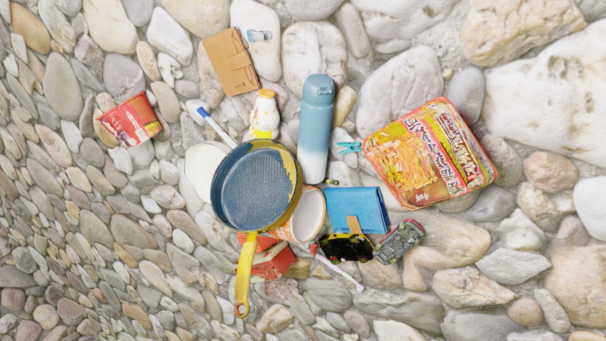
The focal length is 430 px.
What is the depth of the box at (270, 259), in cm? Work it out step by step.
Edge pixels: (249, 280), (295, 256)
Actual size parallel to the image plane ≈ 13.6 cm
Size in pixels = sqrt((295 - 249)^2 + (280 - 256)^2) = 52 px
Distance from the camera = focal length * actual size / size in pixels = 430 * 13.6 / 52 = 112.5 cm
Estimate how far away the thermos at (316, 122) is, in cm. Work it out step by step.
Edge pixels: (321, 73), (308, 183)
Actual size parallel to the image plane ≈ 21.7 cm
Size in pixels = sqrt((321 - 308)^2 + (183 - 73)^2) = 111 px
Distance from the camera = focal length * actual size / size in pixels = 430 * 21.7 / 111 = 84.1 cm
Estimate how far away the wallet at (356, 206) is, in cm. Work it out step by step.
Edge pixels: (326, 210), (386, 210)
Actual size parallel to the image plane ≈ 12.6 cm
Size in pixels = 386 - 326 = 60 px
Distance from the camera = focal length * actual size / size in pixels = 430 * 12.6 / 60 = 90.3 cm
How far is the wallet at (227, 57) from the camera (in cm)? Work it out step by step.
Edge pixels: (218, 32), (244, 92)
Actual size parallel to the image plane ≈ 13.7 cm
Size in pixels = sqrt((244 - 218)^2 + (92 - 32)^2) = 65 px
Distance from the camera = focal length * actual size / size in pixels = 430 * 13.7 / 65 = 90.6 cm
